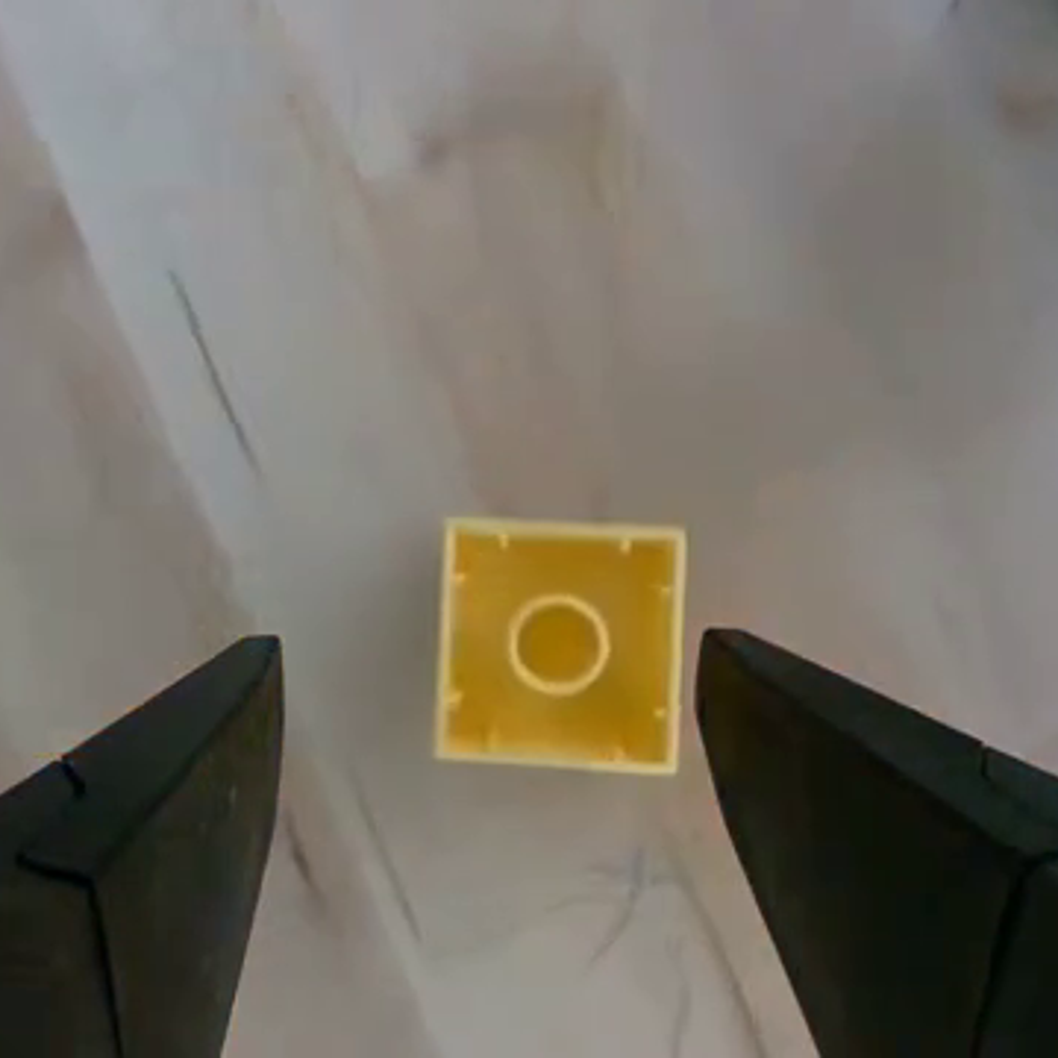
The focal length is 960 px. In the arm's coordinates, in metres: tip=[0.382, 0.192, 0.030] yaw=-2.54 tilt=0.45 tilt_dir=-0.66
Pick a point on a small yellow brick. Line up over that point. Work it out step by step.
Small yellow brick: pixel (559, 589)
Going straight down, the gripper lands at: (525, 676)
Error right in the image ~ 0.004 m
Error up in the image ~ 0.012 m
Image right, in the arm's axes = (cos(yaw), sin(yaw)) = (cos(-2.54), sin(-2.54)) = (-0.824, -0.566)
Image up, in the arm's axes = (-sin(yaw), cos(yaw)) = (0.566, -0.824)
Move = error right * image right + error up * image up = 0.004 * (-0.824, -0.566) + 0.012 * (0.566, -0.824) = (0.003, -0.012) m
Target = tip + move = (0.382, 0.192) + (0.003, -0.012) = (0.385, 0.180) m
Distance to move = sqrt(0.003**2 + (-0.012)**2) = 0.012 m
Lined up to begin with (within 0.02 m)? 0.012 < 0.02, so yes
